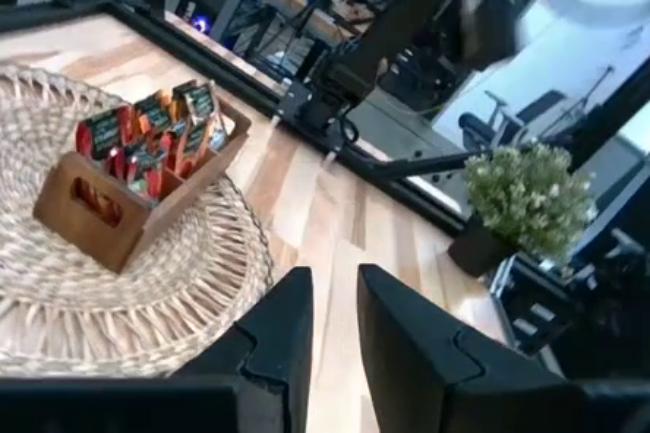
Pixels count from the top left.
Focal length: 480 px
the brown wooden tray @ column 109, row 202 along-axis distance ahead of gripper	0.213 m
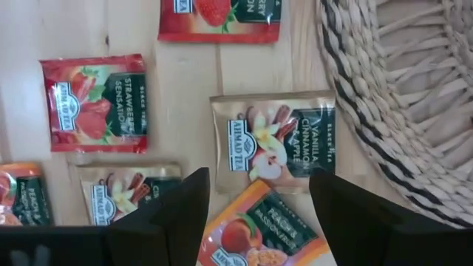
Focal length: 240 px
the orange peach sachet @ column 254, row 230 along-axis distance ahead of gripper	0.033 m
